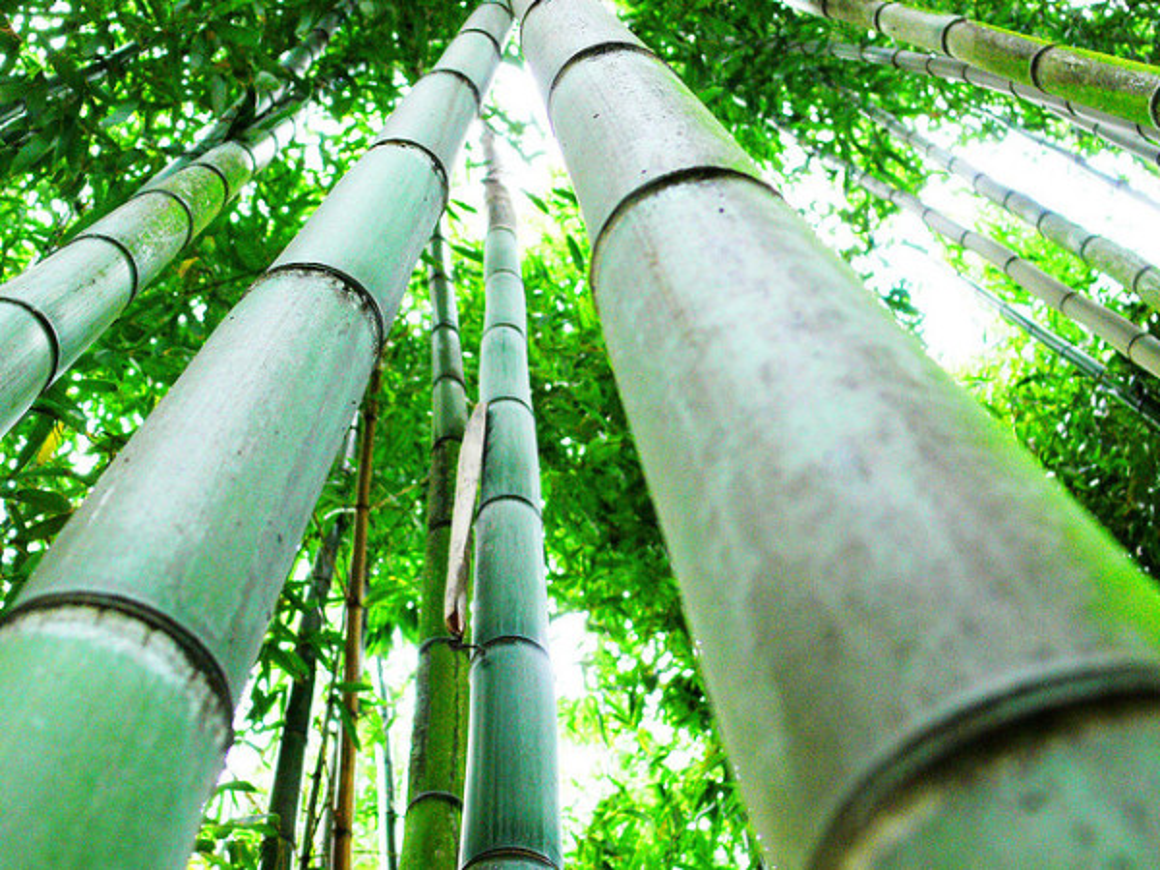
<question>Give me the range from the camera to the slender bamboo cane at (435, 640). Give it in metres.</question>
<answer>roughly 2.300 metres</answer>
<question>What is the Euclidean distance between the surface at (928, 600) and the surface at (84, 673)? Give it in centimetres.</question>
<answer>roughly 79.4 centimetres</answer>
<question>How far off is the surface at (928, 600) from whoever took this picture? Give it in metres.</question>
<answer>roughly 1.068 metres</answer>
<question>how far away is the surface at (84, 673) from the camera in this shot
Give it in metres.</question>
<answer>roughly 1.243 metres</answer>
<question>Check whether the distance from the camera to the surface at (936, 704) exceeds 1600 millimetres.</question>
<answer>no</answer>
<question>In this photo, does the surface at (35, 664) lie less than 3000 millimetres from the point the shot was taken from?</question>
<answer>yes</answer>
